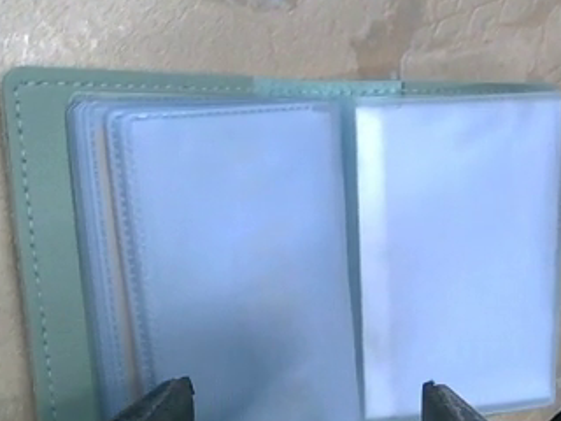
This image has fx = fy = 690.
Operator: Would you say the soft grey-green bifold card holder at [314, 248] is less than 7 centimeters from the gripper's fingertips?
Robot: yes
